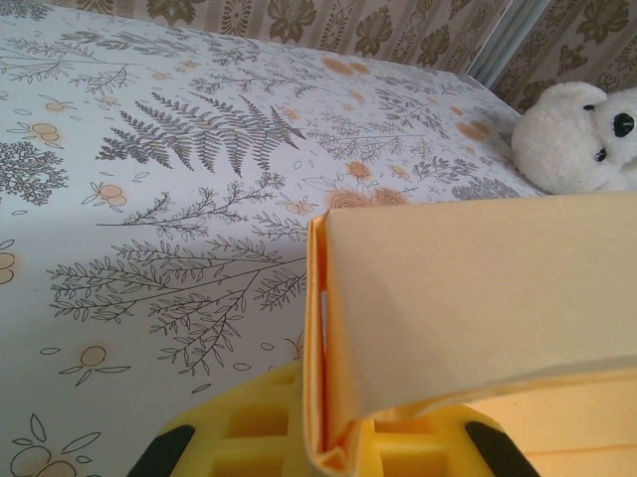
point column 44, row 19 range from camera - 29.7cm
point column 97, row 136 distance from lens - 23.0cm
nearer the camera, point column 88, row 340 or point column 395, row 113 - Point column 88, row 340
